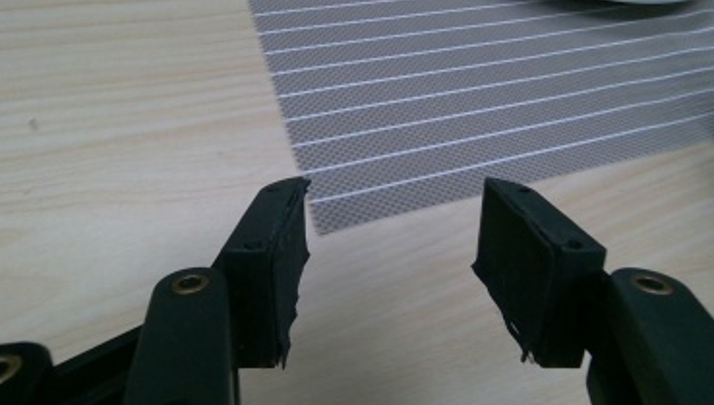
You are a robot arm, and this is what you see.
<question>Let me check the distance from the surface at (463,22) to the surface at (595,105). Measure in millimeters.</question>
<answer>My estimate is 74 millimeters.</answer>
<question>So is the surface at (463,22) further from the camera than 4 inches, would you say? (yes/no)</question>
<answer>Yes</answer>
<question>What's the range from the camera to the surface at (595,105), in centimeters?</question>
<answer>It's roughly 18.8 centimeters from the lens.</answer>
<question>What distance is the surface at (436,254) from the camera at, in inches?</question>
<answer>About 5.8 inches.</answer>
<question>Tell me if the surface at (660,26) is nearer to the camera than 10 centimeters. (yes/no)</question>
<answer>No</answer>
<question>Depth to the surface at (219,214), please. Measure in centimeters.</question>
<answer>The depth is 14.5 centimeters.</answer>
